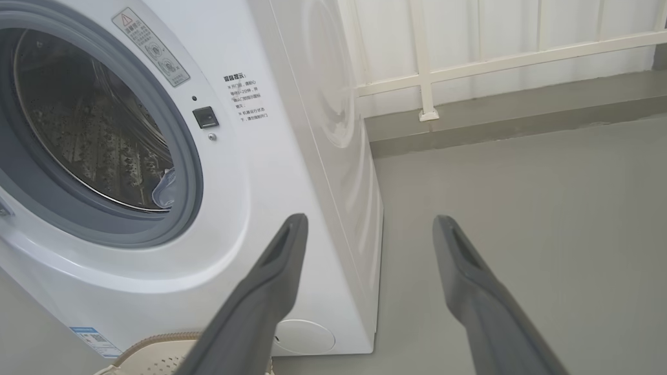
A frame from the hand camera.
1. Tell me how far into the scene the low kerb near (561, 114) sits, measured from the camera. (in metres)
0.996 m
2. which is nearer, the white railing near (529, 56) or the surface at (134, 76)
the surface at (134, 76)
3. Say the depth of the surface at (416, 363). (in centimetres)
52.2 cm
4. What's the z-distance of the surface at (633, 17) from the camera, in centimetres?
95.7 cm
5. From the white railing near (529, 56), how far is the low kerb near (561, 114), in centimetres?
23.9 cm
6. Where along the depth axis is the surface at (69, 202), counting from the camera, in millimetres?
524 mm
